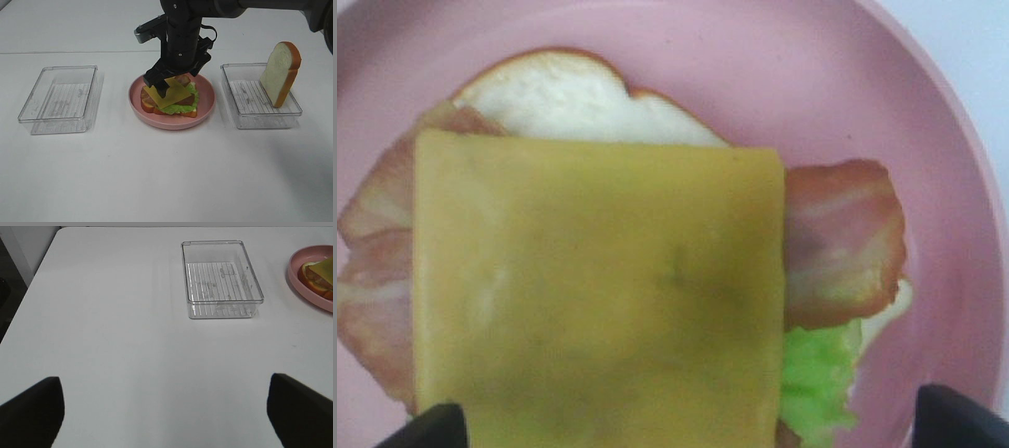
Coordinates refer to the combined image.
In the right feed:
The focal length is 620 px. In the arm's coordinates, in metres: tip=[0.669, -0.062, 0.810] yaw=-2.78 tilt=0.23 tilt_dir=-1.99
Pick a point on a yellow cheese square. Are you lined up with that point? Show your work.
Yellow cheese square: pixel (597, 292)
Spot straight below the gripper: (660, 382)
Offset right in the picture ~ -0.014 m
Offset up in the picture ~ 0.021 m
Picture right, in the arm's axes = (cos(yaw), sin(yaw)) = (cos(-2.78), sin(-2.78)) = (-0.935, -0.354)
Picture up, in the arm's axes = (-sin(yaw), cos(yaw)) = (0.354, -0.935)
Move = offset right * picture right + offset up * picture up = -0.014 * (-0.935, -0.354) + 0.021 * (0.354, -0.935) = (0.021, -0.015) m
Target = tip + move = (0.669, -0.062) + (0.021, -0.015) = (0.690, -0.077) m
Distance to move = sqrt(0.021**2 + (-0.015)**2) = 0.026 m
Lined up (within 0.02 m)? 0.026 >= 0.02, so no
